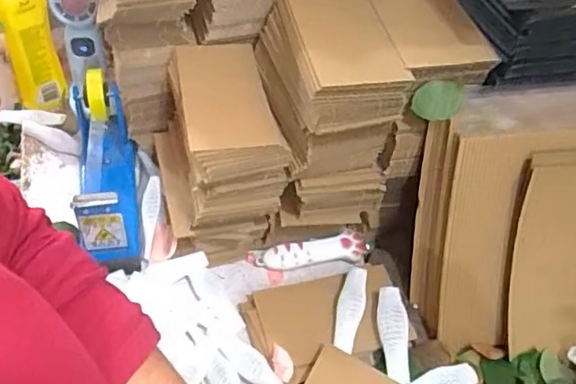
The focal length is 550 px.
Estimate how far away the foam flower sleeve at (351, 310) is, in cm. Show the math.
Opposite edges: (361, 266), (339, 350)
Physical size: about 8.3 cm
Apparent size = sqrt((361 - 339)^2 + (350 - 266)^2) = 87 px
Depth = focal length * physical size / apparent size = 550 * 8.3 / 87 = 52.5 cm
